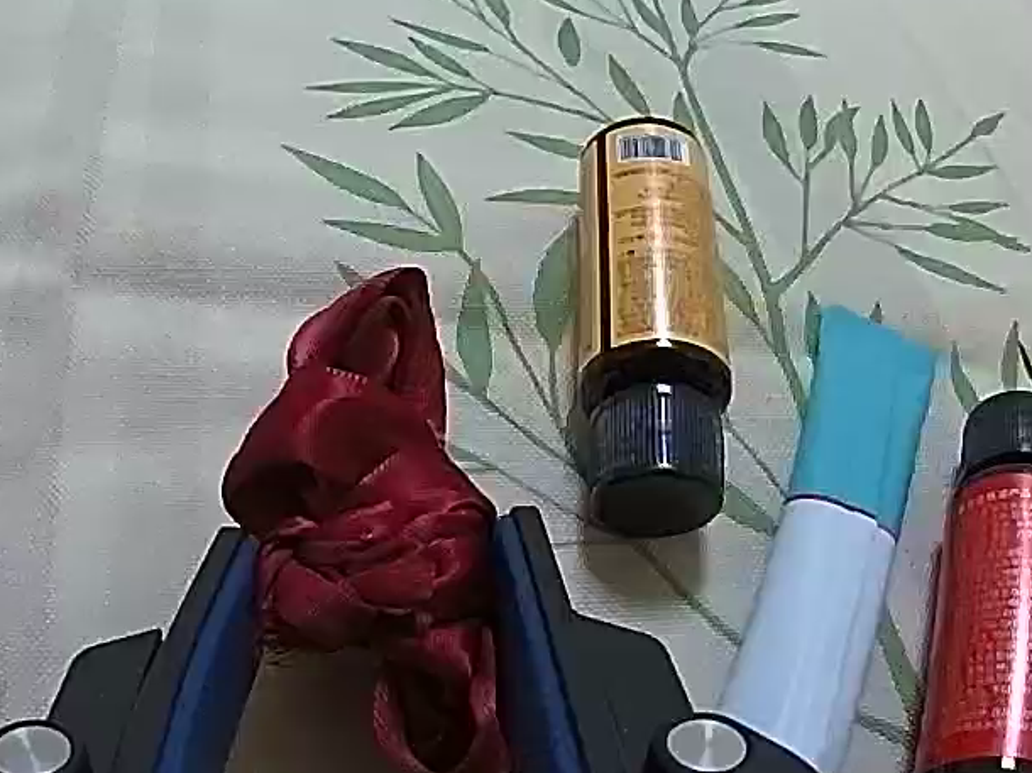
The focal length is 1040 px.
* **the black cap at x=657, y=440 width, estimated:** 0.020 metres
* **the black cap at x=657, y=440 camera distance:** 0.139 metres
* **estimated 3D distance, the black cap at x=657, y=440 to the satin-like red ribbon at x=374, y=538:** 0.048 metres
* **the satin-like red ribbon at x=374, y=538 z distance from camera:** 0.113 metres
